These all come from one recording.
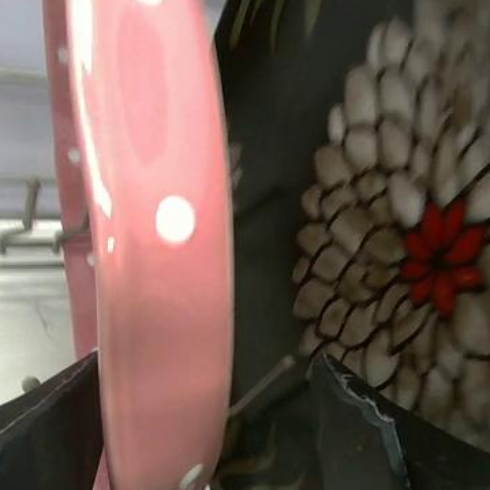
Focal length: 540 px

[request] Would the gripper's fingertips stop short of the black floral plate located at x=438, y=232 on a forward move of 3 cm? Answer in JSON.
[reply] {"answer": false}
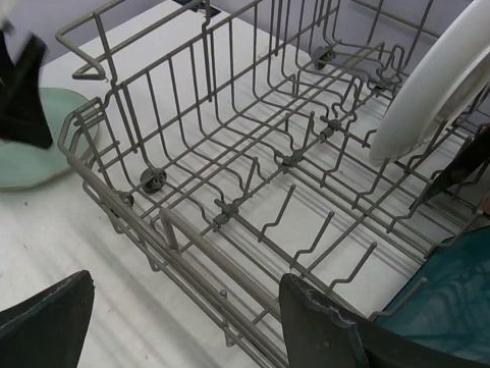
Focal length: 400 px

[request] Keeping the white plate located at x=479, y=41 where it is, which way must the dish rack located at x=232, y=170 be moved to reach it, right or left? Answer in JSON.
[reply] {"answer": "right"}
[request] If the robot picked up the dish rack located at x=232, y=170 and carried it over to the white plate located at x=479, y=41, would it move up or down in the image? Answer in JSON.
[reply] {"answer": "up"}
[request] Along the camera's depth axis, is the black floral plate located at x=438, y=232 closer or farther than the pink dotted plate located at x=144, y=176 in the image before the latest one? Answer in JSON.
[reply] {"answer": "farther"}
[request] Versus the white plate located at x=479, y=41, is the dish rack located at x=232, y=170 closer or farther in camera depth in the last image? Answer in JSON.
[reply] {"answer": "farther"}
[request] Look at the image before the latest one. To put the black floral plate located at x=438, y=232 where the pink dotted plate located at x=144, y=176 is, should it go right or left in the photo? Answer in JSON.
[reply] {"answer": "left"}
